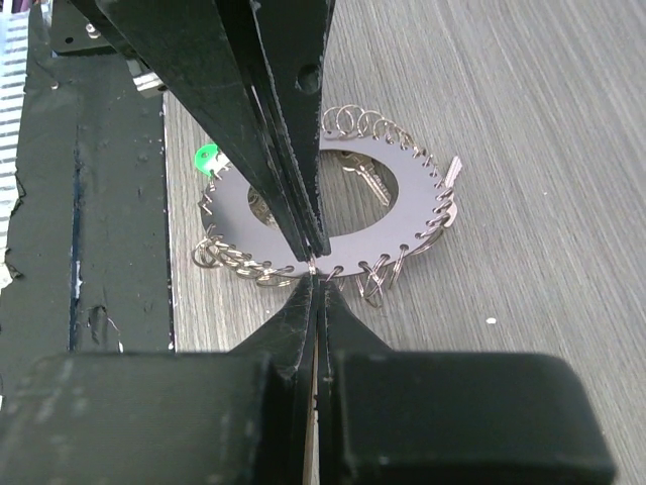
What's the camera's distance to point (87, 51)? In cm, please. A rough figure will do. 30 cm or so.
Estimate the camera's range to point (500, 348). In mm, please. I'd estimate 231 mm.
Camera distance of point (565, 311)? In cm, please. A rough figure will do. I'd estimate 24 cm.
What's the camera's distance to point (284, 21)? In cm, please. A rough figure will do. 10 cm or so.
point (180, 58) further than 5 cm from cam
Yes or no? yes
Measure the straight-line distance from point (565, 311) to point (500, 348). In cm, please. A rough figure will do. About 5 cm apart.
